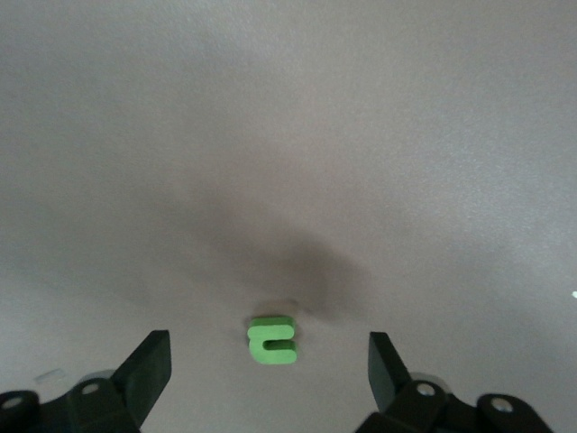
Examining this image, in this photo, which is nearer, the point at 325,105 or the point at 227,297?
the point at 325,105

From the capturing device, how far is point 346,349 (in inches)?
7.32

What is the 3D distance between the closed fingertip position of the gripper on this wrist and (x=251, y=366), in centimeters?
3.5

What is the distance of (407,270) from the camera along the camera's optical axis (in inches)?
6.80

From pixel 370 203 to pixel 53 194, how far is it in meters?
0.16

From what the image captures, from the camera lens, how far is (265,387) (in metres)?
0.20

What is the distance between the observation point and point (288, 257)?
0.17 metres

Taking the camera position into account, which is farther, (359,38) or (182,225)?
(182,225)

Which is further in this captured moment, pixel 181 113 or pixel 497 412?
pixel 181 113

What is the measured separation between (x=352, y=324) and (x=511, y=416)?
0.09 m

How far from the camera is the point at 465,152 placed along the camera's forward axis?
0.515 feet

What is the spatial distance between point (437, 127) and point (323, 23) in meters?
0.07

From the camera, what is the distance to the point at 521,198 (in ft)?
0.53

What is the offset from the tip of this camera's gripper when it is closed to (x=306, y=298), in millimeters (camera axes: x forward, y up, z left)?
(16, 22, -18)

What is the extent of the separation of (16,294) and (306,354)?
0.529ft

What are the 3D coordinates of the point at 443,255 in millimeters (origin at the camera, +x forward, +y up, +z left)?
(170, -17, -74)

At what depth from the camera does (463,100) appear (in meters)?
0.15

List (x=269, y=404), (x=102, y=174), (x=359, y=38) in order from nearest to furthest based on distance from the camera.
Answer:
1. (x=359, y=38)
2. (x=102, y=174)
3. (x=269, y=404)

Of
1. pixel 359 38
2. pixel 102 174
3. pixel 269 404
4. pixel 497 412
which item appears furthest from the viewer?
pixel 269 404

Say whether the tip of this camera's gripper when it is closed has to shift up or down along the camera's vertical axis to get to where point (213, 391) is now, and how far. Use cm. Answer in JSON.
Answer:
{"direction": "down", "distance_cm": 3.5}

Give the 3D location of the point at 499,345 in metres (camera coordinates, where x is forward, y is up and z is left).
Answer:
(0.180, -0.065, -0.108)

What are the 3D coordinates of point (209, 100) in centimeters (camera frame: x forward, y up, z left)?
(15.8, 5.4, 3.7)

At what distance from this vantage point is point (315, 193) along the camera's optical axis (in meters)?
0.17

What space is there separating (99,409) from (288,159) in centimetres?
11.7

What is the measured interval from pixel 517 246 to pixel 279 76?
13.7 cm

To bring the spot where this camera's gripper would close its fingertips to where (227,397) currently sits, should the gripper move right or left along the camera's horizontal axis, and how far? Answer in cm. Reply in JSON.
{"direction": "left", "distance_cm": 2.6}

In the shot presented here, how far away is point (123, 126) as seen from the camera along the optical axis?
0.536 feet
